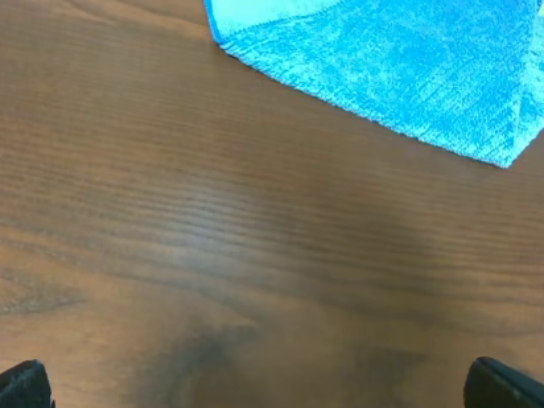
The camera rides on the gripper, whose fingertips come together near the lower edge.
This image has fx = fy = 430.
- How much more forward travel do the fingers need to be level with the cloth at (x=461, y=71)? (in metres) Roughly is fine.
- 0.21 metres in the pointing direction.
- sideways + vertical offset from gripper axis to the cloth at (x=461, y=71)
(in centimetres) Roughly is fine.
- Shift 13 centimetres to the right and 5 centimetres up.
